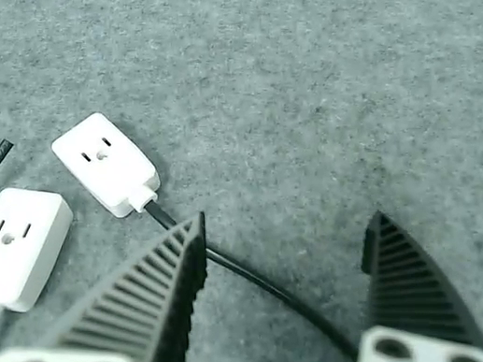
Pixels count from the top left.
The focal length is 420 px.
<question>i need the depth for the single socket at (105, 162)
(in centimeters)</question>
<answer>It's roughly 20.0 cm from the lens.</answer>
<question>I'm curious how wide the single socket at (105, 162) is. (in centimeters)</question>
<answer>About 3.0 cm across.</answer>
